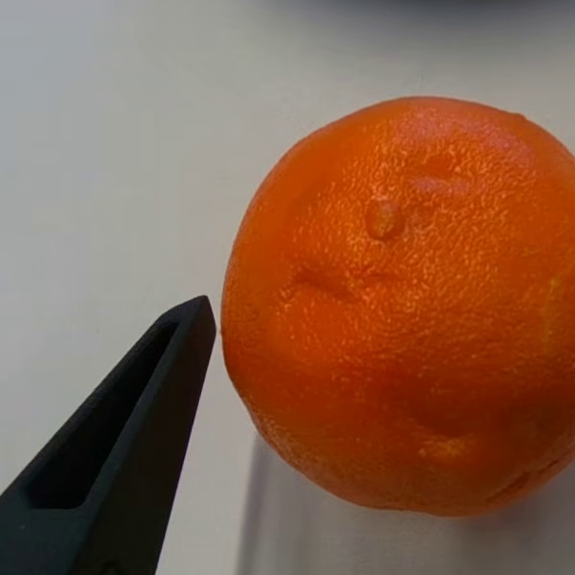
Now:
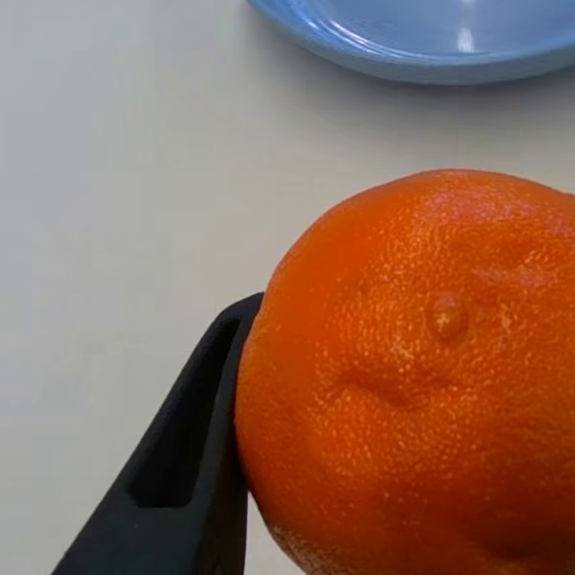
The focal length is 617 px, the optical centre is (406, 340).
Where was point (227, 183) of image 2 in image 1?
[172, 106]
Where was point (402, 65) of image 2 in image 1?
out of view
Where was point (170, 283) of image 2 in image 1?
[107, 220]
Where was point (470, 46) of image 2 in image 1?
out of view
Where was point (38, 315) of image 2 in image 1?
out of view
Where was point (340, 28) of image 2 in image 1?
out of view
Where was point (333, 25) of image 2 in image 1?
out of view
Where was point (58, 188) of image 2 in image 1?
out of view
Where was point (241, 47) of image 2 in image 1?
out of view
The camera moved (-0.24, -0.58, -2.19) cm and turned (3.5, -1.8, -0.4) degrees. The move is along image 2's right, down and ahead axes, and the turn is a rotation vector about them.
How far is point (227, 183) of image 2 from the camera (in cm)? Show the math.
Same point in image 1: (172, 106)
Lens distortion: small
Corrected for the turn = (172, 106) rotated by (-3.5, 1.8, 0.4) degrees = (200, 149)
Disparity in y = 149 - 183 = -34 px
Pixels from centre = 149 - 340 = -191 px
Depth = (focal length × move down - pixels from centre × move ahead) / disparity = (617 × (-0.58) - (-191) × (-2.19)) / (-34) = (-357.86 - 418.29) / (-34) = -776.15 / (-34) = 22.8 cm
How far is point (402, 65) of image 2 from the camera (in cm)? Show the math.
Same point in image 1: out of view, so can't triangulate
Estimated depth ≈ 19.9 cm
